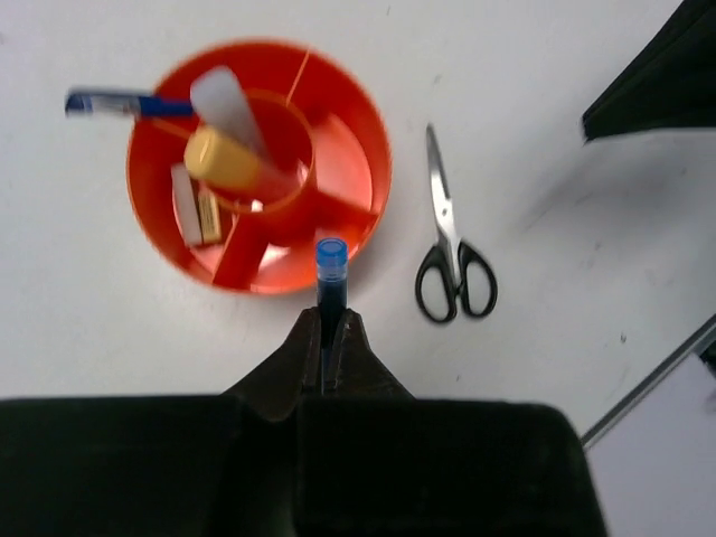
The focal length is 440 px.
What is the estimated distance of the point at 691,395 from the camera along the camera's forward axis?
1.157 feet

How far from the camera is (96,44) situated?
1.110 ft

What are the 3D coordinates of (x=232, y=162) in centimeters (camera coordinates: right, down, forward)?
(-5.7, -5.4, 21.4)

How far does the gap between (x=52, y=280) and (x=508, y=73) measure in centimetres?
39.4

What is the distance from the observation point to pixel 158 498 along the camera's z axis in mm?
31

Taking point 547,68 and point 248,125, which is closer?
point 248,125

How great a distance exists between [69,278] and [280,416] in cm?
33.2

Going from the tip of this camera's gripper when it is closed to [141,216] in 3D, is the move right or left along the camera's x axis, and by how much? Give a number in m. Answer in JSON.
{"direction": "left", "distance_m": 0.111}

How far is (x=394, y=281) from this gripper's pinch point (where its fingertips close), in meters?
0.198

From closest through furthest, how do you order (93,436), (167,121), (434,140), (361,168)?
(93,436) → (167,121) → (361,168) → (434,140)

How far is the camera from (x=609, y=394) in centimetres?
35.0

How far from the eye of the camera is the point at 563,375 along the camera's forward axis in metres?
0.348

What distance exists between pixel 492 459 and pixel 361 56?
0.371m

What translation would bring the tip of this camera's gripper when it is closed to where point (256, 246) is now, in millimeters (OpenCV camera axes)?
(-54, -33, 132)

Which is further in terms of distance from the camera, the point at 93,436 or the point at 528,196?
the point at 528,196

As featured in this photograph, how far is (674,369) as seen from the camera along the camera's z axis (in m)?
0.353

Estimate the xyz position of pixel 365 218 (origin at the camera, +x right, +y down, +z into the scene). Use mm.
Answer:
(9, -32, 258)

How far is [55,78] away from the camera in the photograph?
335 mm

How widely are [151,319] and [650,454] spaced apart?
0.406 metres

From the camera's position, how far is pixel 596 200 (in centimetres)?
35.7

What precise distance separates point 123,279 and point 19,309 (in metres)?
0.079

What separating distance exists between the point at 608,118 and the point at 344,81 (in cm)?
14.2

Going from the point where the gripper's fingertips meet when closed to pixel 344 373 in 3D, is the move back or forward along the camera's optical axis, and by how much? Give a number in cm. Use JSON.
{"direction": "back", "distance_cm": 5.8}

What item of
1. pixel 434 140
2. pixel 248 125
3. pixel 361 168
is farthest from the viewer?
pixel 434 140

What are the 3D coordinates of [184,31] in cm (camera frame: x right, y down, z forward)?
(-13.1, -19.0, 34.3)

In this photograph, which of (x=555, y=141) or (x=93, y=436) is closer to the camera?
(x=93, y=436)

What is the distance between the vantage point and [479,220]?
350 mm
